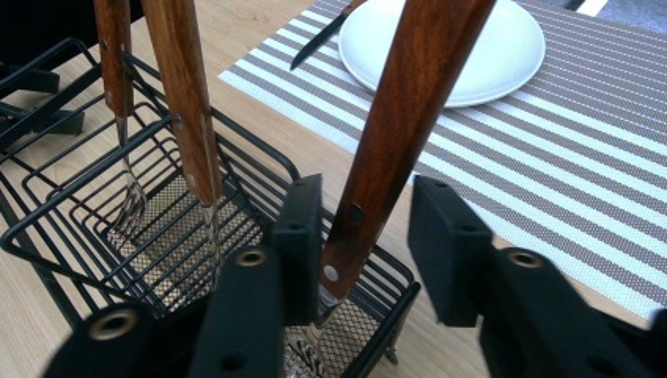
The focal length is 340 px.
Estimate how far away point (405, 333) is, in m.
0.217
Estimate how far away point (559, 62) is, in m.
0.337
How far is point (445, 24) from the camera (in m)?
0.056
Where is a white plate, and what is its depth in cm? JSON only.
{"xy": [505, 59], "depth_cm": 33.6}
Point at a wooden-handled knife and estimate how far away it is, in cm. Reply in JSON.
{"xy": [181, 48], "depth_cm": 10.1}
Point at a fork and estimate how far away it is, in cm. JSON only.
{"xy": [107, 35], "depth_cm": 15.6}
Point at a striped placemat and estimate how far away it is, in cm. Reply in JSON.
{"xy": [549, 155], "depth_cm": 27.9}
